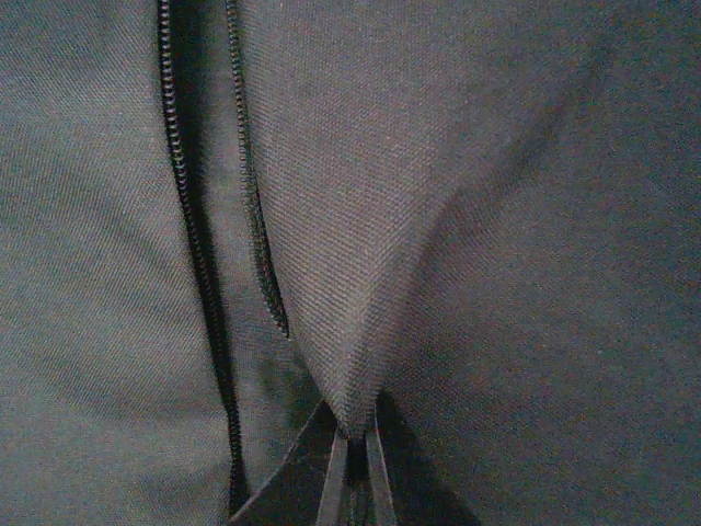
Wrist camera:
(1) Find the depth of the open zip near (x=192, y=220). Measure in inches. Roughly is fine. Digits only.
Solution: 5
(2) The spot at (x=484, y=488) or the spot at (x=352, y=302), which one's closer?
Solution: spot at (x=352, y=302)
(3) Where along the depth axis is the spot at (x=446, y=235), counting from the camera? Measure in inches. Roughly is fine. Digits only.
Solution: 5
(4) depth from camera for the spot at (x=309, y=432)
Measure in inches. Roughly is fine. Digits only.
Solution: 3
